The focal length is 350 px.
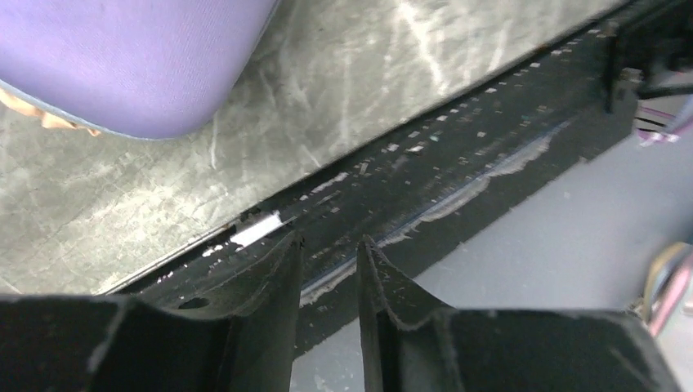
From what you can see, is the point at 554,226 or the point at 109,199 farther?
the point at 554,226

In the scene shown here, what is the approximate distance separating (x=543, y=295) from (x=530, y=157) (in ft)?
0.698

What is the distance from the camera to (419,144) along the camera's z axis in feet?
0.743

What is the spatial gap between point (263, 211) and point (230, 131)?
0.160 feet

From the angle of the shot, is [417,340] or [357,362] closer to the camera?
[417,340]

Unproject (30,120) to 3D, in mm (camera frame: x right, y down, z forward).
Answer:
(-122, -30, 136)

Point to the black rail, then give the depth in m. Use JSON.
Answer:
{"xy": [458, 163], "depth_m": 0.250}

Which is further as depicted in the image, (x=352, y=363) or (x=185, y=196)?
(x=352, y=363)

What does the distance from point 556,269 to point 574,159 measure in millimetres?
143

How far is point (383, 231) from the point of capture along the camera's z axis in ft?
0.801

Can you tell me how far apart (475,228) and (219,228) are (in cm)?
19.7

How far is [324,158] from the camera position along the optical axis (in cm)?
20.1

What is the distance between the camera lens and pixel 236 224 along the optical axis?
19.4 centimetres

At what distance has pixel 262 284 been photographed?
0.091m

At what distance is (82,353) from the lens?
0.105 ft

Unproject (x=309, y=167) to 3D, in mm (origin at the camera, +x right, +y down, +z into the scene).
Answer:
(-21, -17, 200)

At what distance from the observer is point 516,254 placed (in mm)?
338

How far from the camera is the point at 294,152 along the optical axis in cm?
19.2

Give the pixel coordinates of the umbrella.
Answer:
[45, 117]
